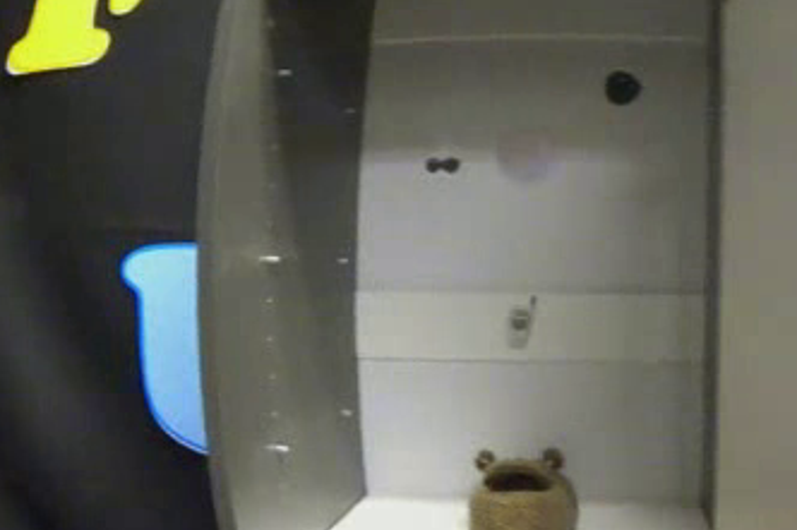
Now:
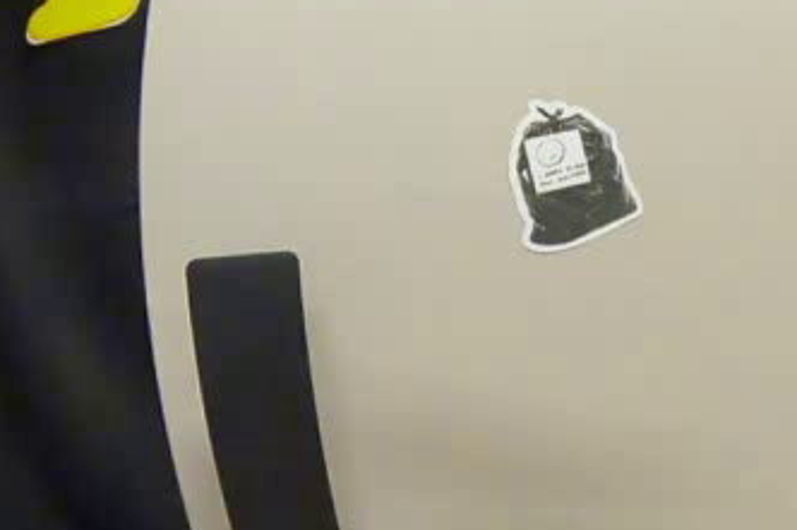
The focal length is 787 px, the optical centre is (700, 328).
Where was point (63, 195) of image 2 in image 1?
[33, 213]
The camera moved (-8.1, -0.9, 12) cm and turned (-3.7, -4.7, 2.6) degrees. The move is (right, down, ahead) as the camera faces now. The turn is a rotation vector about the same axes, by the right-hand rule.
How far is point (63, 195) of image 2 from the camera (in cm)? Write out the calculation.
Match in image 1: (33, 213)
Lens distortion: too large to triangulate
Depth by eye: about 64.0 cm
